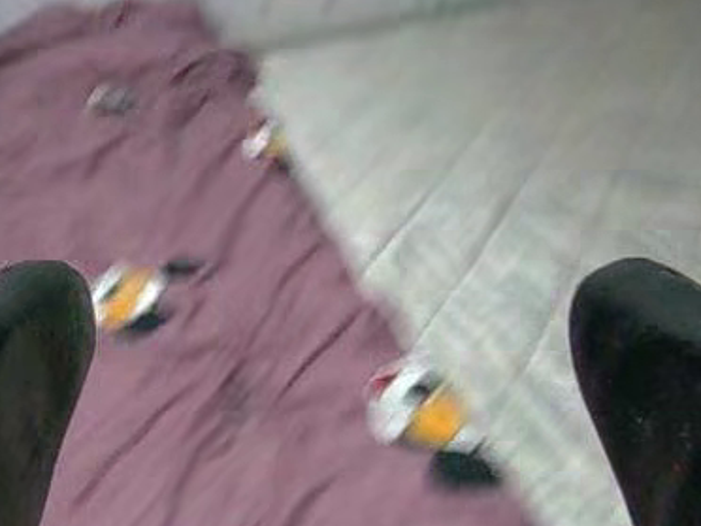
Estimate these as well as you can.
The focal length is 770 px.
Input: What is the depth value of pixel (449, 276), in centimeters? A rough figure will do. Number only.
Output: 74
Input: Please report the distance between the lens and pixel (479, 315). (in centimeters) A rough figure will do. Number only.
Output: 68
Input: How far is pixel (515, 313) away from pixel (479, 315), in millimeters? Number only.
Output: 30
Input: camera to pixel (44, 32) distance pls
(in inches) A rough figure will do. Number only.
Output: 45
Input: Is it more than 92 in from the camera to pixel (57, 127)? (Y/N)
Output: N
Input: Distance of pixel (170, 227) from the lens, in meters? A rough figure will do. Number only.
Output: 0.81
